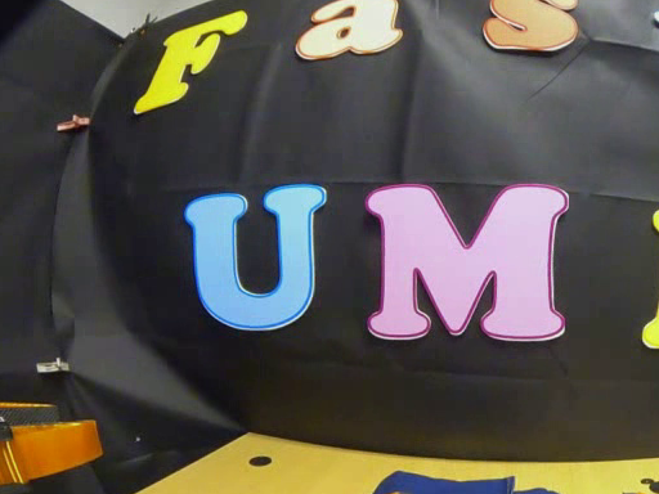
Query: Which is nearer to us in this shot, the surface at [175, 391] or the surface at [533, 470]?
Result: surface at [533, 470]
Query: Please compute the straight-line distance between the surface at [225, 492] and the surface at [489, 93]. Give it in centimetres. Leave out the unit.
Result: 99.7
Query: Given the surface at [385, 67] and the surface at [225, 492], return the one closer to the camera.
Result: surface at [225, 492]
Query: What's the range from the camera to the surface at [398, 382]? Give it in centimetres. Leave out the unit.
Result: 73.7
